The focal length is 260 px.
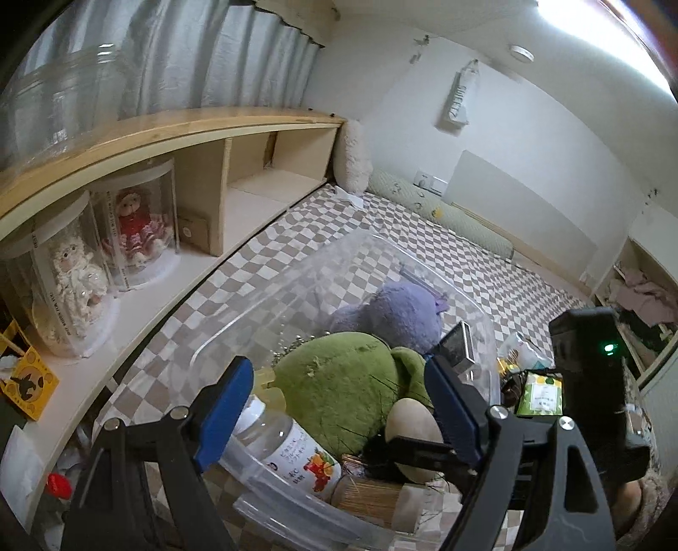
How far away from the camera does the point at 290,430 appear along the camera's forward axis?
196 millimetres

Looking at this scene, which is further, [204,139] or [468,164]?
[468,164]

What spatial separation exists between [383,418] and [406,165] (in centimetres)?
128.0

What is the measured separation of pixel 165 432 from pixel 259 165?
1.095m

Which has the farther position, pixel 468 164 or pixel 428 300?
pixel 468 164

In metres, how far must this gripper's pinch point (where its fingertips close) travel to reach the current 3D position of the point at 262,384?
0.147

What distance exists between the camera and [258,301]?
0.206 meters

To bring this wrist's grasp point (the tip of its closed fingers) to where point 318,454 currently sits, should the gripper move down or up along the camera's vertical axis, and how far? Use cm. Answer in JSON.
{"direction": "down", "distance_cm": 11.2}

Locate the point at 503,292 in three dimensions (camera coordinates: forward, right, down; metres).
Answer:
(0.884, 0.665, 0.009)

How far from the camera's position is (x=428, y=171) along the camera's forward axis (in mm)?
1197

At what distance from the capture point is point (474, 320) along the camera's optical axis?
1.225ft

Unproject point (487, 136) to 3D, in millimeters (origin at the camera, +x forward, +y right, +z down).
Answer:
(978, 759, -773)

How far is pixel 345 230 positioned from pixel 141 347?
0.671 m

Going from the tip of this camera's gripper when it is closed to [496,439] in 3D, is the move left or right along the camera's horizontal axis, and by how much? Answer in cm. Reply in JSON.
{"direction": "right", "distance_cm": 4.9}

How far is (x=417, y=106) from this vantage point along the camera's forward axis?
1006mm

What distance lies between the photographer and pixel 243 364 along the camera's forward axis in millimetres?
106

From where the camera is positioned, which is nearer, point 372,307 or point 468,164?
point 372,307

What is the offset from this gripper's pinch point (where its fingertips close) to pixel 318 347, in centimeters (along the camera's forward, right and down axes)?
(16.8, -2.2, 3.3)

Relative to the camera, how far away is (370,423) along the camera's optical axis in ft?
0.785

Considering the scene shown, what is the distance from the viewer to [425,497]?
6.33 inches

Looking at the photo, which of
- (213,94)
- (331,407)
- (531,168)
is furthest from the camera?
(531,168)

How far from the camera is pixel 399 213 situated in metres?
1.111

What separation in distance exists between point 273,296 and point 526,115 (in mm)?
1479

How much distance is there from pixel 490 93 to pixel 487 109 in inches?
3.73

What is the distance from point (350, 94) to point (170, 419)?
1432mm

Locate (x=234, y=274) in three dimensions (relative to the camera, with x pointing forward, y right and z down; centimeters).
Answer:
(51.3, -21.3, -3.2)

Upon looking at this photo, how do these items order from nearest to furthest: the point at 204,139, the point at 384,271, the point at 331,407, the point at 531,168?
the point at 331,407
the point at 204,139
the point at 384,271
the point at 531,168
